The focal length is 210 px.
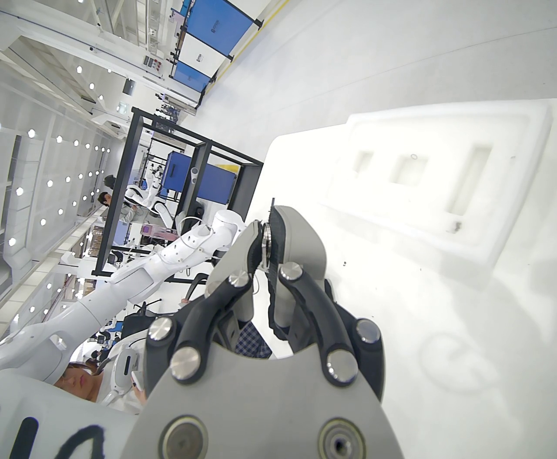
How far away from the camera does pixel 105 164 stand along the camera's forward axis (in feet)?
17.561

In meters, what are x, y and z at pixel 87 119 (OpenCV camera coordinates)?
(-4.471, -2.447, 4.787)

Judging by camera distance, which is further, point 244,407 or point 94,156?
point 94,156

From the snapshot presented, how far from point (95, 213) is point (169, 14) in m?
4.905

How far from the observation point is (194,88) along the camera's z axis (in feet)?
17.089

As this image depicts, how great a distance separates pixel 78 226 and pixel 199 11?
5.504m

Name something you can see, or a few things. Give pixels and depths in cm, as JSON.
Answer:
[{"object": "foam tray", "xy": [439, 126], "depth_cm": 30.1}, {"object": "key", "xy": [265, 244], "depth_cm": 11.6}]

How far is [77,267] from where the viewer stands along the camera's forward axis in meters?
4.516

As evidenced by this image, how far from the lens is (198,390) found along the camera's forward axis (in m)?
0.053

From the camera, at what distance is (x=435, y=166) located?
30.0 centimetres

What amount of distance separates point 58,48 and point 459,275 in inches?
202.33

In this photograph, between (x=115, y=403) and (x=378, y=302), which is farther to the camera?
(x=115, y=403)

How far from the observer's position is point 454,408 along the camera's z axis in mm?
235

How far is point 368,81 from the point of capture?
1.243 m

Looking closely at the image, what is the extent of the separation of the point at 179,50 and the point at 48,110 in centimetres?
276.8

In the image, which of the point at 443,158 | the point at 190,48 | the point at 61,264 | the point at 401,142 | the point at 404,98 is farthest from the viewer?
the point at 61,264

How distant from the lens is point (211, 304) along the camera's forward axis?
77mm

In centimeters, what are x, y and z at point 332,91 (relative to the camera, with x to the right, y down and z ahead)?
(44.4, -95.2, 149.2)
